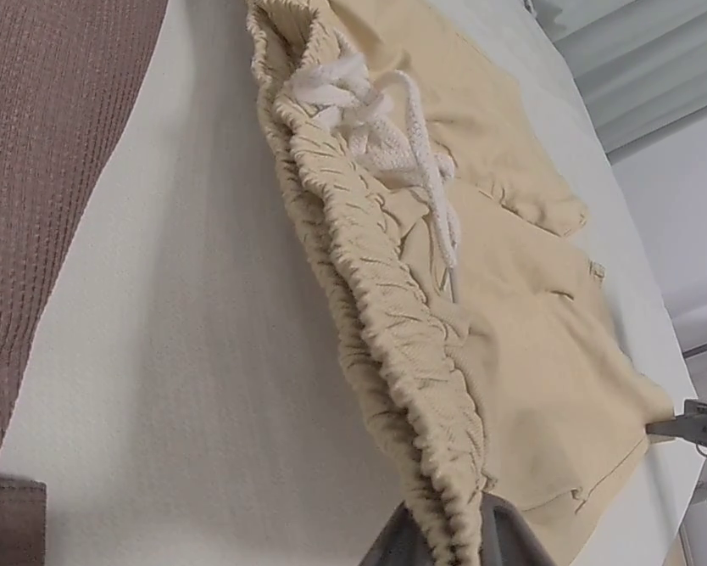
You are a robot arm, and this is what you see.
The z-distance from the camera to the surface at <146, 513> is 10.6cm.
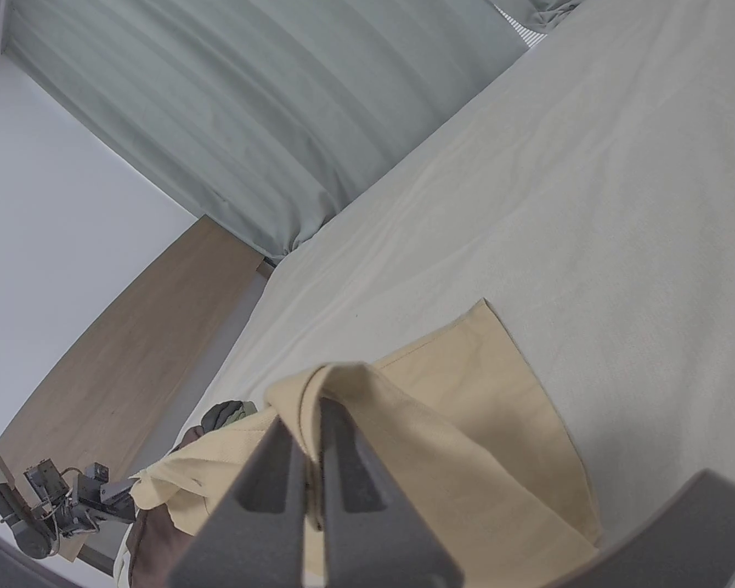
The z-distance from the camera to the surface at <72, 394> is 59.9cm.
